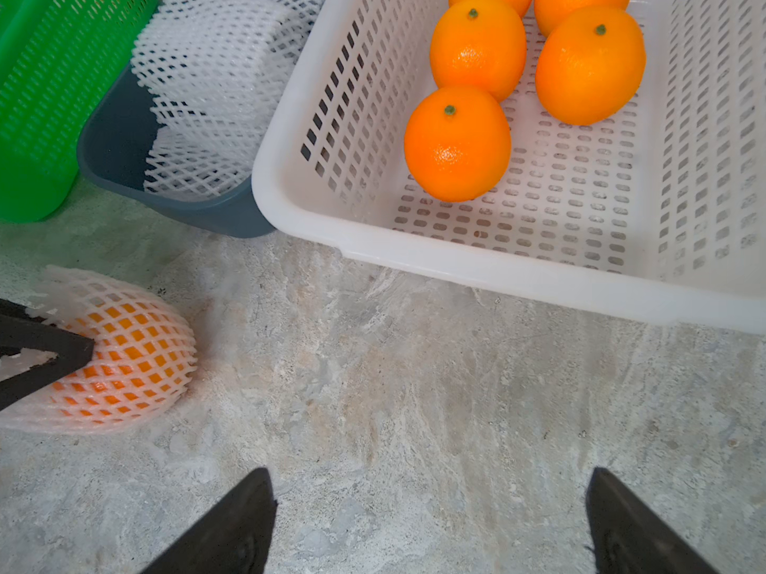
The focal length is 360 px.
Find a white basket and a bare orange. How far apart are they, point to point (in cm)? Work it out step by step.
White basket: pixel (677, 213), depth ≈ 22.8 cm
Bare orange: pixel (593, 59), depth ≈ 24.4 cm
Difference in the image plane ≈ 11.2 cm
Depth difference = 24.4 − 22.8 = 1.6 cm
Total distance = √(difference in the image plane² + depth difference²) = √(11.2² + 1.6²) = 11.3 cm
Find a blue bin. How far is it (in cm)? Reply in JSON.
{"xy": [118, 134], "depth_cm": 29.1}
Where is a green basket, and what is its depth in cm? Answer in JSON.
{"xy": [34, 46], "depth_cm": 29.3}
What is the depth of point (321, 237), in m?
0.172
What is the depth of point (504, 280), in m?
0.155
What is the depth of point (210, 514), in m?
0.075
